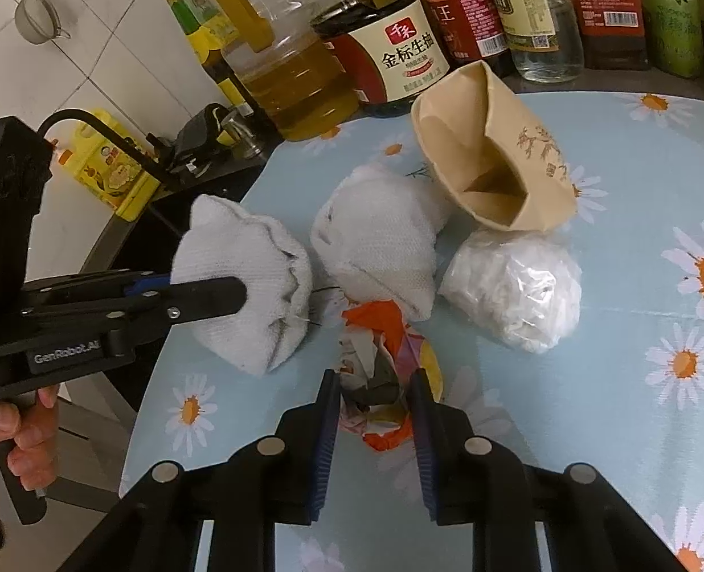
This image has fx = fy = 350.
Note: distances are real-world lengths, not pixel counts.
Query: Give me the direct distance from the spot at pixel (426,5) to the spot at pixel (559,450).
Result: 325 mm.
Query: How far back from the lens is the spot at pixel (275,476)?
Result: 72 mm.
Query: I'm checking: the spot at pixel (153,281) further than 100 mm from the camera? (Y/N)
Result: Y.
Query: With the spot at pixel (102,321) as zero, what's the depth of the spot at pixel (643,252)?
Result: 27 mm.
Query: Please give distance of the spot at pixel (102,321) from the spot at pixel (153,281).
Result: 71 mm.
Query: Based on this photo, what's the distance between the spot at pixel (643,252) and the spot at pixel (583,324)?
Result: 53 mm.
